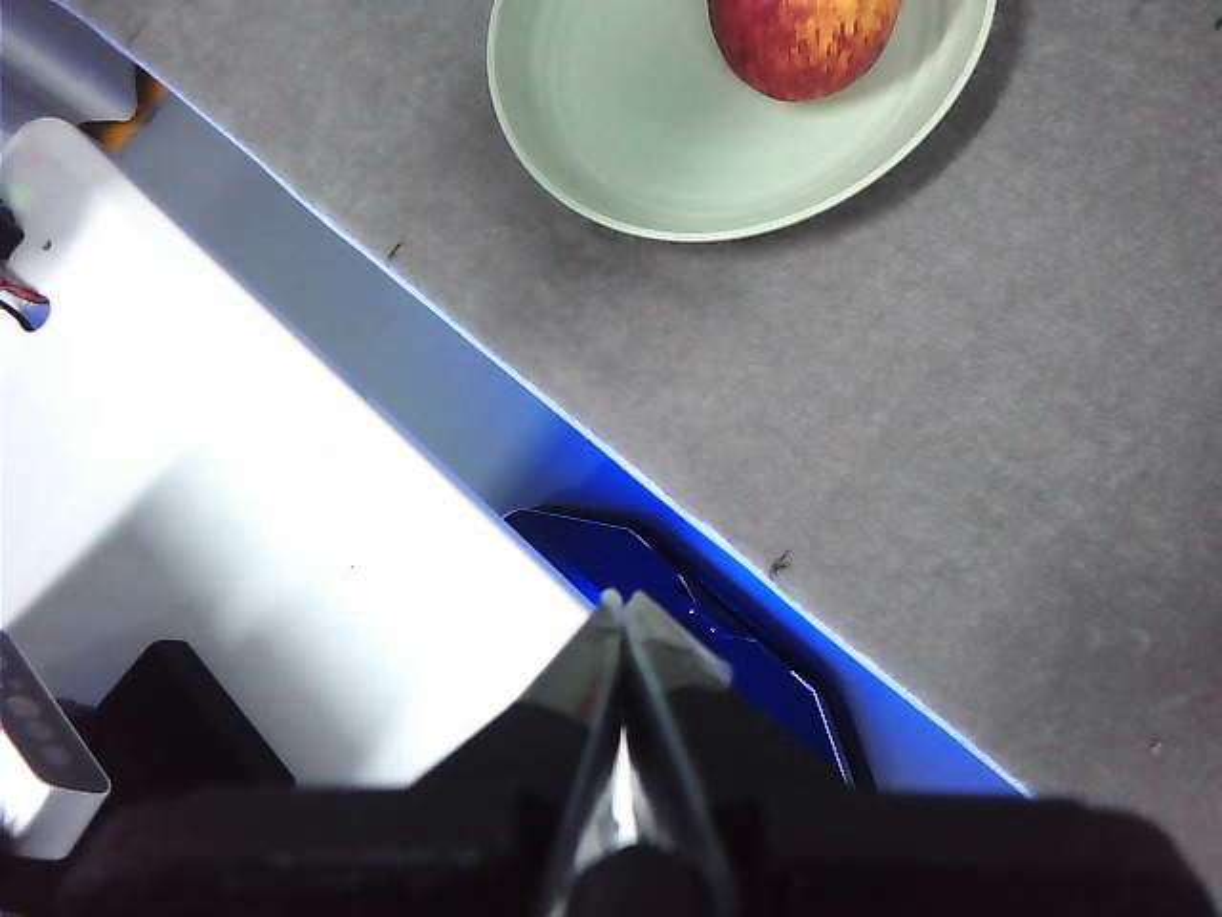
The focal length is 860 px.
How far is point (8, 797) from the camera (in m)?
0.290
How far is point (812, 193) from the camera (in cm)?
32.9
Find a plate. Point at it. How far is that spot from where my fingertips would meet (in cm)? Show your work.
Where the fingertips would meet: pixel (625, 622), depth ~ 13.4 cm
Plate: pixel (669, 134), depth ~ 36.1 cm
Forward = object depth - fingertip depth = 36.1 - 13.4 = 22.7 cm
Right of the fingertips ~ 1.8 cm
Down from the fingertips ~ -16.0 cm
Straight-line distance = sqrt(forward**2 + right**2 + down**2) = sqrt(22.7**2 + 1.8**2 + (-16.0)**2) = 27.8 cm
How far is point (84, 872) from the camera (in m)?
0.053
